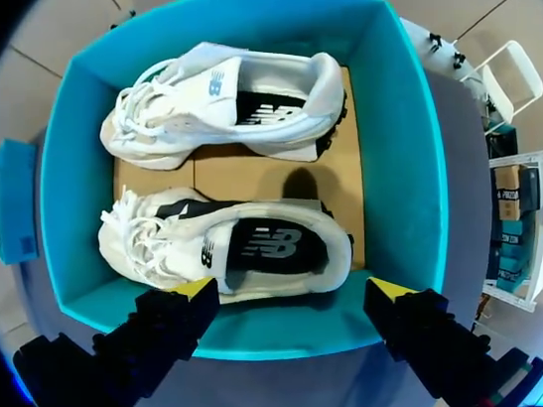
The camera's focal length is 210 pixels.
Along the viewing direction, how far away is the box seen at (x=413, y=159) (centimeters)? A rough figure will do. Around 14 centimeters
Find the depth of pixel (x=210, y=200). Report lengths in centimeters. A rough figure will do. Around 25 centimeters
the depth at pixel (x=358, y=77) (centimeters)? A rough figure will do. Around 21 centimeters
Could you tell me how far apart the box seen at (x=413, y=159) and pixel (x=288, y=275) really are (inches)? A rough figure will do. Around 6 inches
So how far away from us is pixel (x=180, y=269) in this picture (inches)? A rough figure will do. Around 6 inches
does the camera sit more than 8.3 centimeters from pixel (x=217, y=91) Yes
